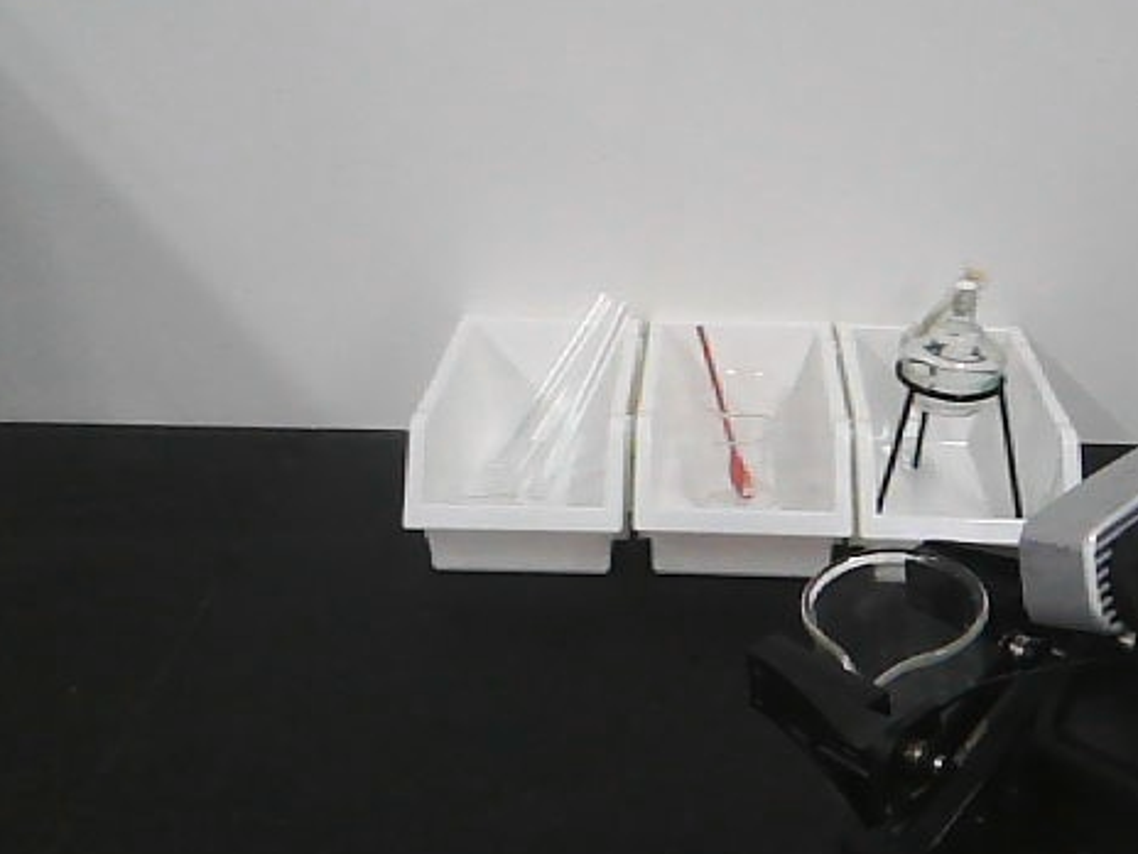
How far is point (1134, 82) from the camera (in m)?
0.944
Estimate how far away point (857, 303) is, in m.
1.015
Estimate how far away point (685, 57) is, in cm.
94.1
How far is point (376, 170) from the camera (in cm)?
98.0
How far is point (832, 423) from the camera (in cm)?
87.2
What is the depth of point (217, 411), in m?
1.080
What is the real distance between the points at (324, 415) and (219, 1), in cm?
35.8
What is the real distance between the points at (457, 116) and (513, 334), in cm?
18.8
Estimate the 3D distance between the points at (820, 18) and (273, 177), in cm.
46.0
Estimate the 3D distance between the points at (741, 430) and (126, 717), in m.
0.510
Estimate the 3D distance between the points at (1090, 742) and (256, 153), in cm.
86.3
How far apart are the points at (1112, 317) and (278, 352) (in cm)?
71.8
